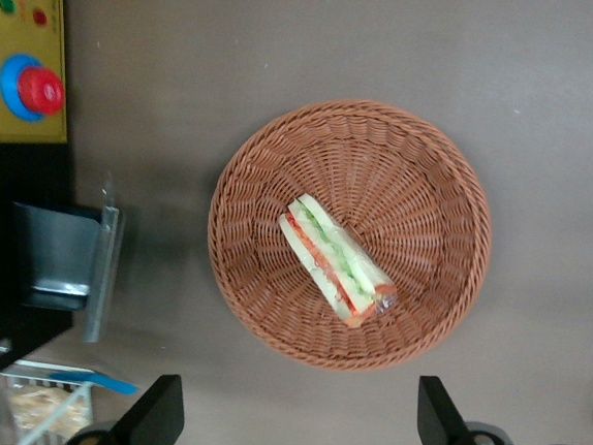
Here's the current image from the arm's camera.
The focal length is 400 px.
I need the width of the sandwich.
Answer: Just about 0.06 meters.
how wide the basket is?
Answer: Roughly 0.29 meters.
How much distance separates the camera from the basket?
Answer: Around 0.40 meters.
